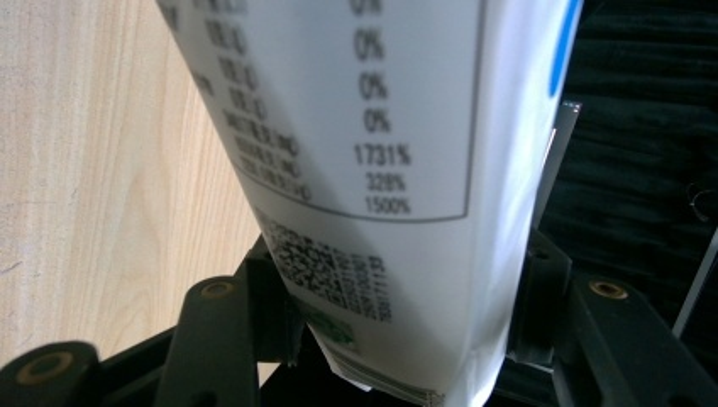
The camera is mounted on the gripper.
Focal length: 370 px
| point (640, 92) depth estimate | 69.6 inches |
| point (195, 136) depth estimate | 9.1 inches |
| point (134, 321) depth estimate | 8.8 inches |
